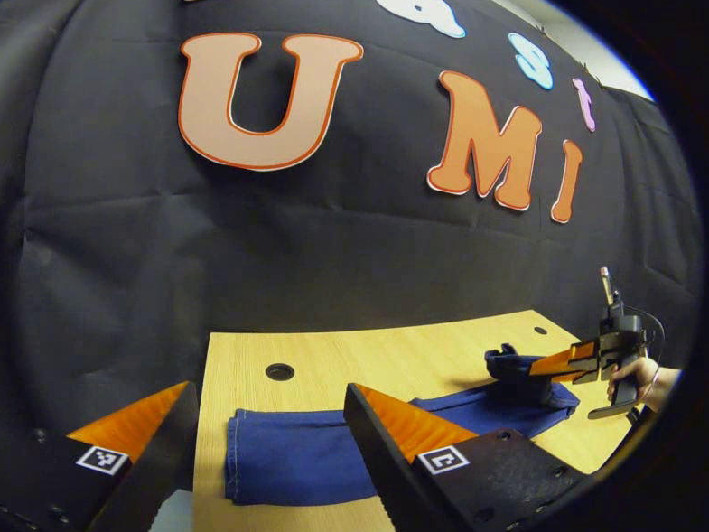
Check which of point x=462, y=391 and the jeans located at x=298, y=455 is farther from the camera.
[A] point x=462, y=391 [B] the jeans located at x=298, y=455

A

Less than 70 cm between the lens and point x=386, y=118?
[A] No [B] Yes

B

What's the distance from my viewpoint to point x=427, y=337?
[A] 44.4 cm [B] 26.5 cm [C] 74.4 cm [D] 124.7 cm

C

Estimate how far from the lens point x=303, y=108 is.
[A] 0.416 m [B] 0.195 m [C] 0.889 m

A

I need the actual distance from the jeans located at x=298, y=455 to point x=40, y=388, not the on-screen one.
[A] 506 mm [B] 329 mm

A

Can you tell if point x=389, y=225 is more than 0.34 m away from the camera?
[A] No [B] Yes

B

